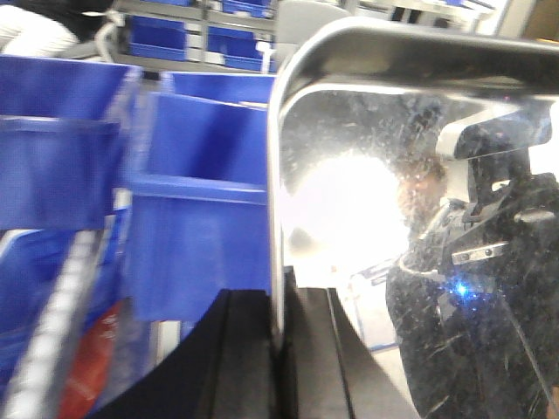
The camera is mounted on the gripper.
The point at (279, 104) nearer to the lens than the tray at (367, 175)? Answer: Yes.
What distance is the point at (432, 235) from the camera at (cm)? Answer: 19.2 cm.
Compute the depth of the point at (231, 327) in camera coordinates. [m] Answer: 0.098 m.
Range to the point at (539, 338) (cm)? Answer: 20.2 cm.
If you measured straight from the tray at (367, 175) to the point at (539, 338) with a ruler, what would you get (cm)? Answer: 11.2 cm.
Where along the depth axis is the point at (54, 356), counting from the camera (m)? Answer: 0.457 m.
